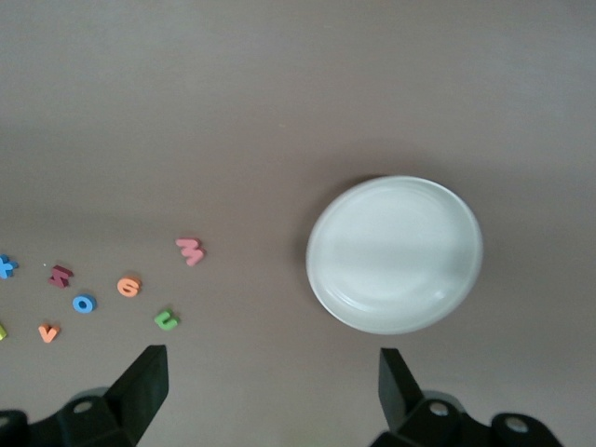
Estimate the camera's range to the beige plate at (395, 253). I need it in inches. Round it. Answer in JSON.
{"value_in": 17}
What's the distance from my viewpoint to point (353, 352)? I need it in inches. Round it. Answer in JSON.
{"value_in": 19}
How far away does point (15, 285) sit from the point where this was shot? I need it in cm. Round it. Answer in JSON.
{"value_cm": 46}
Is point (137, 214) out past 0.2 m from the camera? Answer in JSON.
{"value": true}
